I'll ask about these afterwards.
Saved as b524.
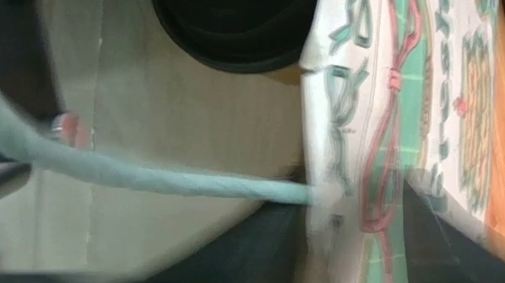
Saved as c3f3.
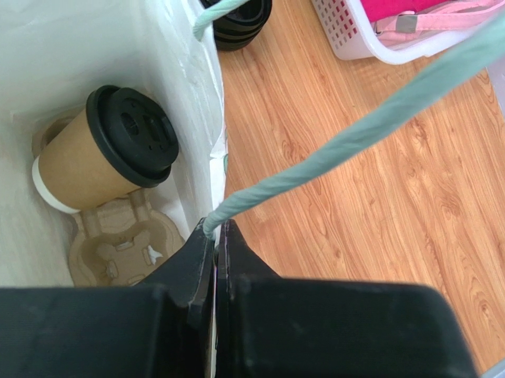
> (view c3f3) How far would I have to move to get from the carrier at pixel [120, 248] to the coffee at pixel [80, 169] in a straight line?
About 0.099 metres, straight-line.
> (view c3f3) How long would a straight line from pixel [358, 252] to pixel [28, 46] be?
Close to 0.419 metres.
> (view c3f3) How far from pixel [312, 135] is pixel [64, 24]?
I'd say 0.314 metres.
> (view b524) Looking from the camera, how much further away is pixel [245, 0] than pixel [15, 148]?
Estimated 0.133 metres.
